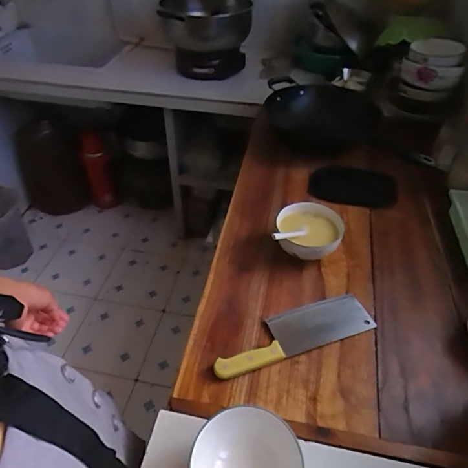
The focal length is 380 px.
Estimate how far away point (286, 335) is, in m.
0.642
